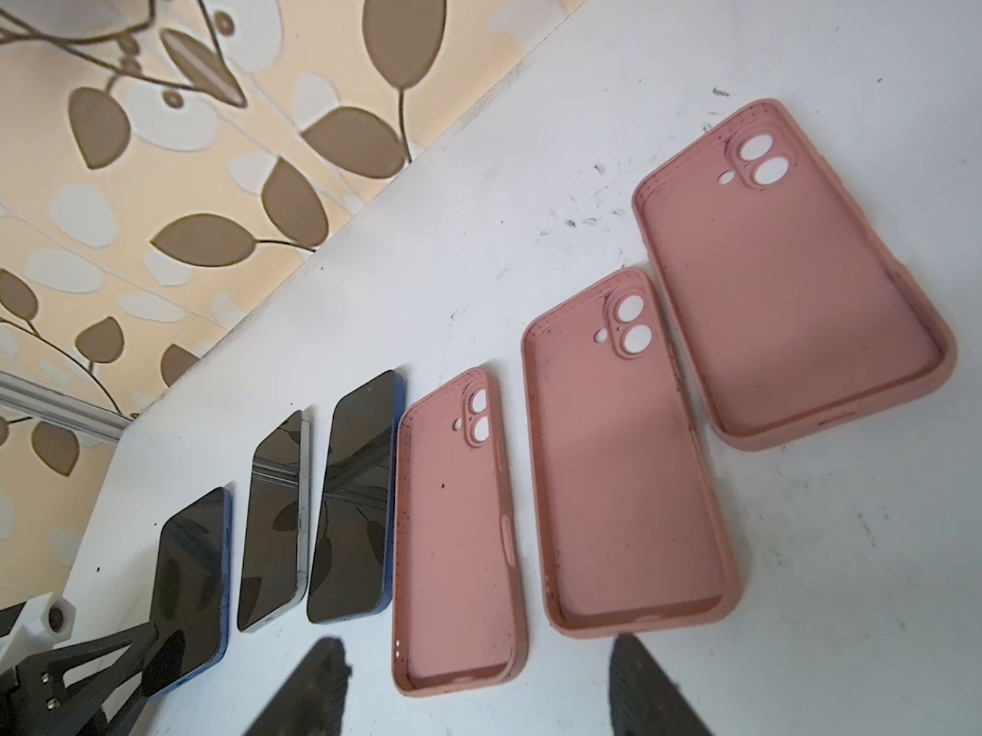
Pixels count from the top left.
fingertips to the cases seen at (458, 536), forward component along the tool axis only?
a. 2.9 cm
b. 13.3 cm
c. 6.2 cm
b

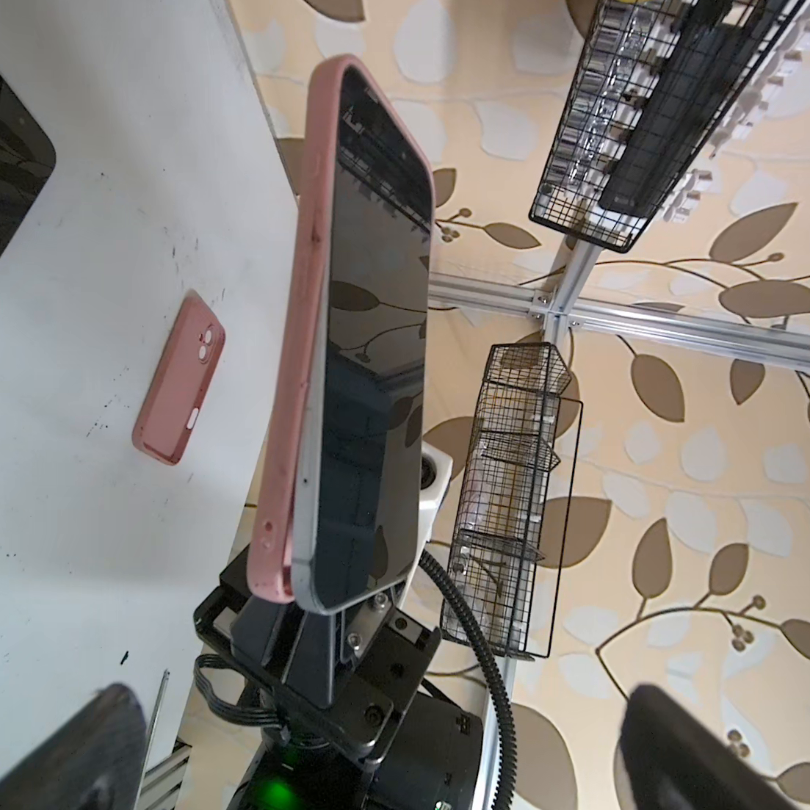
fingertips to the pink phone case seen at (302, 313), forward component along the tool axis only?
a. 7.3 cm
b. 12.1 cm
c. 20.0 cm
a

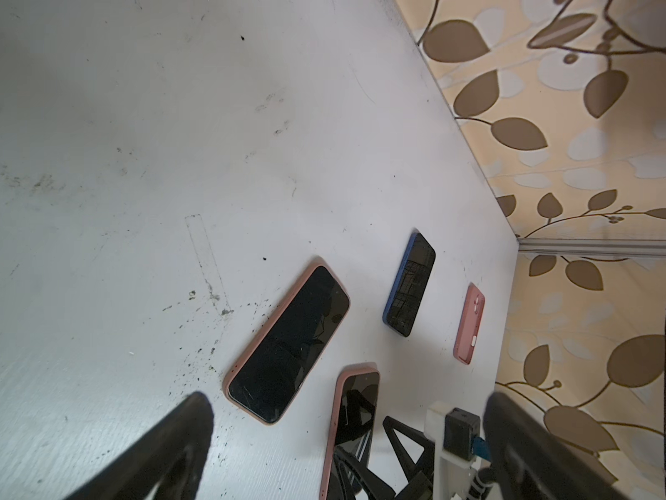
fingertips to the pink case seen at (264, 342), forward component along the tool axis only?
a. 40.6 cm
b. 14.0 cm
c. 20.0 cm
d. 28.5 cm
b

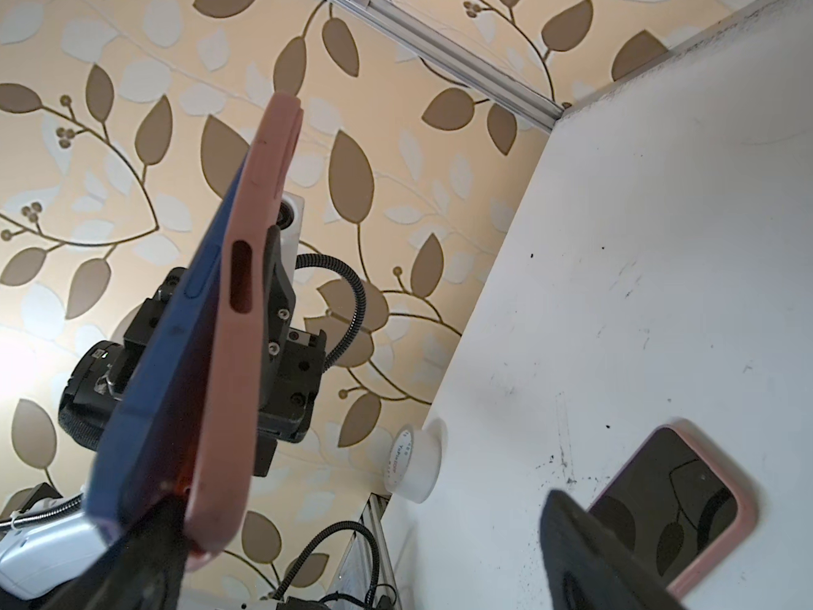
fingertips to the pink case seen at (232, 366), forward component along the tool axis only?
0.9 cm.

